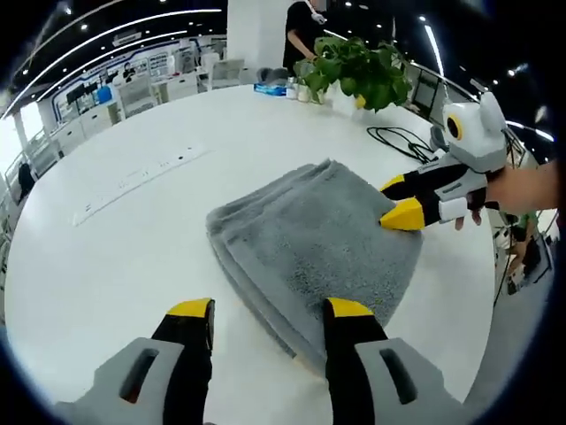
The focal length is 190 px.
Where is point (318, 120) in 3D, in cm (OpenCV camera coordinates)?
(11.1, -25.7, 45.5)

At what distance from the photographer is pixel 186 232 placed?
7.51 inches

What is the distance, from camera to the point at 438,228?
0.222 meters

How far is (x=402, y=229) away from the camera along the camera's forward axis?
0.552 ft

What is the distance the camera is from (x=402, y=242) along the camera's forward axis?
15.9 cm

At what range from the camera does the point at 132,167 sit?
274 mm

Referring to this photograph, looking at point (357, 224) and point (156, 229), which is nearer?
point (357, 224)

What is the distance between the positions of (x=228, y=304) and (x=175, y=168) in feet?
0.774

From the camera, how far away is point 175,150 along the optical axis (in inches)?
12.34

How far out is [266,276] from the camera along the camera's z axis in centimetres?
12.9

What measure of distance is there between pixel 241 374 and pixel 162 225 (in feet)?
0.594

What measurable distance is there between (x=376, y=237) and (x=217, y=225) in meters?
0.145

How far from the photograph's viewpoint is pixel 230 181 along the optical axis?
253mm

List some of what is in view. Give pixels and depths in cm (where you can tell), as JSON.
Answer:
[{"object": "grey terry towel", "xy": [314, 243], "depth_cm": 14.8}, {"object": "black cable", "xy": [401, 140]}, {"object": "leafy green potted plant", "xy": [358, 71], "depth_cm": 37.0}, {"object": "round white counter", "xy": [115, 257]}]

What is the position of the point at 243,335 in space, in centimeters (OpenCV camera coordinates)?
(-2.8, 9.6, 12.8)

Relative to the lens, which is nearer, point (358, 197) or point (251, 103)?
point (358, 197)

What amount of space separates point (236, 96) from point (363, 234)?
2.284 feet

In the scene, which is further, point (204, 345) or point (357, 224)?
point (357, 224)
